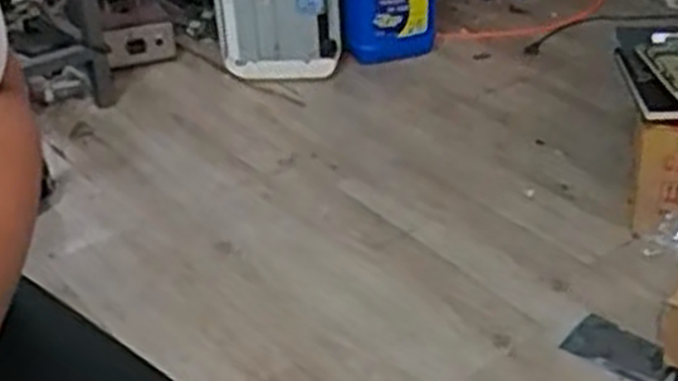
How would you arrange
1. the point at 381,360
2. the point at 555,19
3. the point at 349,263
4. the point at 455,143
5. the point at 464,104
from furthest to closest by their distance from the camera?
the point at 555,19 → the point at 464,104 → the point at 455,143 → the point at 349,263 → the point at 381,360

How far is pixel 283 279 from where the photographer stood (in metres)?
1.446

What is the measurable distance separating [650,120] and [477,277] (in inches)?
13.56

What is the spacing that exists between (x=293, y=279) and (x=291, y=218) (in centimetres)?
14.4

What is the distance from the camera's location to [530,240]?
1501 millimetres

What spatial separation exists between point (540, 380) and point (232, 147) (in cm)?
76.4

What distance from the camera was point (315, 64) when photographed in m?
1.964

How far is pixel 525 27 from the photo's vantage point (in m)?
2.169

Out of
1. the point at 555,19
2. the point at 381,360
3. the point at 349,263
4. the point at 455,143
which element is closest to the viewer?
the point at 381,360

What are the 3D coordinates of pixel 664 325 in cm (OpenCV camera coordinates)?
(42.3, 17.7, 122.8)

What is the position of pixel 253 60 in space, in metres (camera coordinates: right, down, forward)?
(-0.168, -0.260, 1.999)

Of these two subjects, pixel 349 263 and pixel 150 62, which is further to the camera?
pixel 150 62

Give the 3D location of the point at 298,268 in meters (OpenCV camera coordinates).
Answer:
(-0.057, 0.115, 1.466)

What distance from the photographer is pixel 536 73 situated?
1.988 m

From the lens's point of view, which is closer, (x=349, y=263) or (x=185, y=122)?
(x=349, y=263)

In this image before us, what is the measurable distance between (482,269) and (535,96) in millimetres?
573

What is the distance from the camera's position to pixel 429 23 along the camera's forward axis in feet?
6.935

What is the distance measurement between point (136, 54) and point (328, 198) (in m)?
0.659

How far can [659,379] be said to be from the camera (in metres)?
1.203

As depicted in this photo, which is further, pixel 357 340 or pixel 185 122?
pixel 185 122

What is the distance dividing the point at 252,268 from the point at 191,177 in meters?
0.311

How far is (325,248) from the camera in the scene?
4.930ft

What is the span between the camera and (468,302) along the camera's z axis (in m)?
1.376
